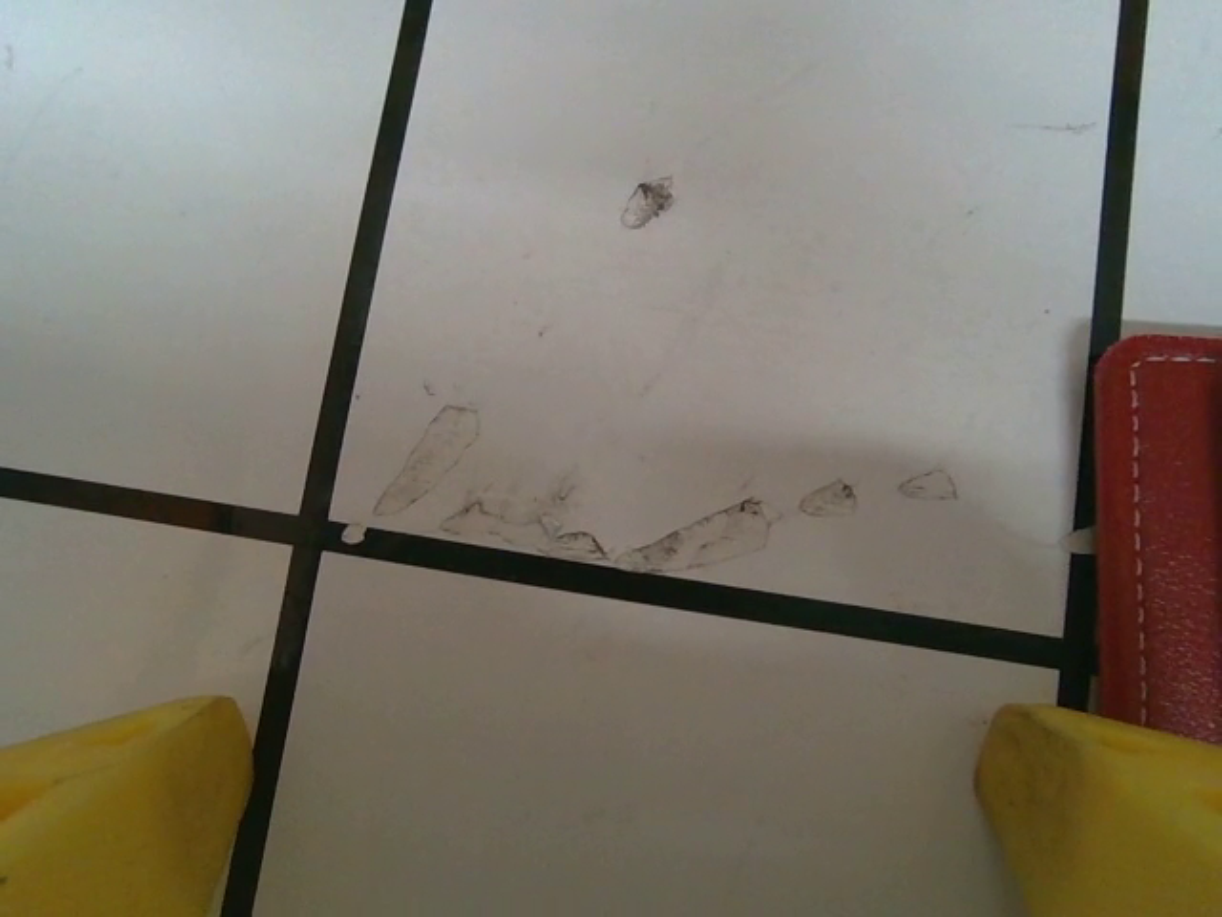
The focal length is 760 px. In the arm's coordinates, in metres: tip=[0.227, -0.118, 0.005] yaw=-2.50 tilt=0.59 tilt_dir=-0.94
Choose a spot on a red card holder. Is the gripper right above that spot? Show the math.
Red card holder: at (1156, 383)
Going straight down, the gripper lands at: (618, 735)
Gap right in the image ≈ 0.066 m
Gap up in the image ≈ 0.043 m
Image right, in the arm's axes = (cos(yaw), sin(yaw)) = (cos(-2.50), sin(-2.50)) = (-0.801, -0.598)
Image up, in the arm's axes = (-sin(yaw), cos(yaw)) = (0.598, -0.801)
Move = gap right · image right + gap up · image up = 0.066 · (-0.801, -0.598) + 0.043 · (0.598, -0.801) = (-0.027, -0.074) m
New position = tip + move = (0.227, -0.118) + (-0.027, -0.074) = (0.200, -0.192) m
Distance to move = √((-0.027)² + (-0.074)²) = 0.079 m
Lined up (within 0.02 m)? 0.079 ≥ 0.02, so no
